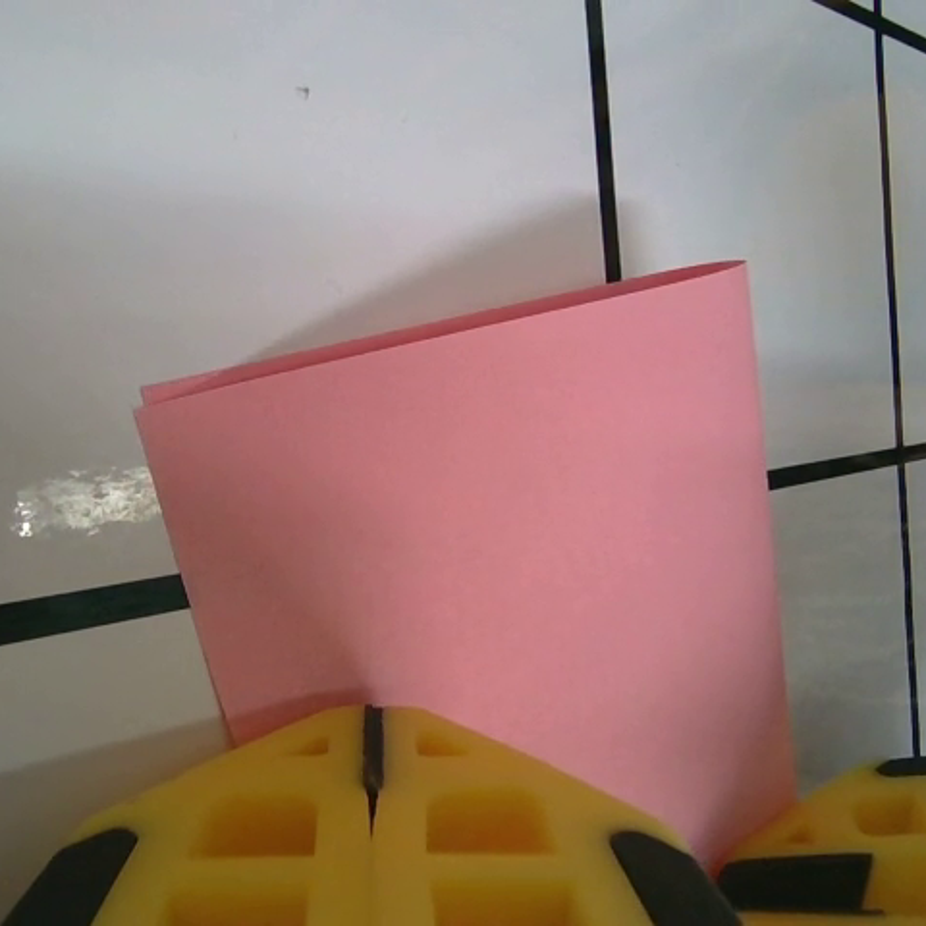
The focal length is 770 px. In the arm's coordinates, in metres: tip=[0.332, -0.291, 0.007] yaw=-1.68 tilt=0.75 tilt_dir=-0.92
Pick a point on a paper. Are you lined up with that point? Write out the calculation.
Paper: at (481, 543)
Going straight down, the gripper lands at: (359, 739)
Offset right in the image ≈ 0.011 m
Offset up in the image ≈ 0.024 m
Image right, in the arm's axes = (cos(yaw), sin(yaw)) = (cos(-1.68), sin(-1.68)) = (-0.109, -0.994)
Image up, in the arm's axes = (-sin(yaw), cos(yaw)) = (0.994, -0.109)
Move = offset right · image right + offset up · image up = 0.011 · (-0.109, -0.994) + 0.024 · (0.994, -0.109) = (0.023, -0.014) m
Target = tip + move = (0.332, -0.291) + (0.023, -0.014) = (0.355, -0.305) m
Distance to move = √(0.023² + (-0.014)²) = 0.027 m
Lined up (within 0.02 m)? 0.027 ≥ 0.02, so no
